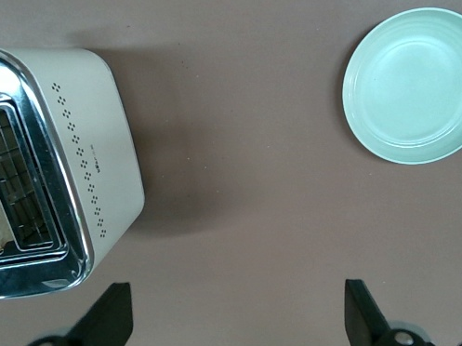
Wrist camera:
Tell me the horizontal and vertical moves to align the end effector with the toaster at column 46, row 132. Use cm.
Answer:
left by 18.5 cm, up by 6.6 cm
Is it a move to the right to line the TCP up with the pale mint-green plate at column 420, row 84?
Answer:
yes
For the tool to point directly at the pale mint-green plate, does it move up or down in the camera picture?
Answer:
up
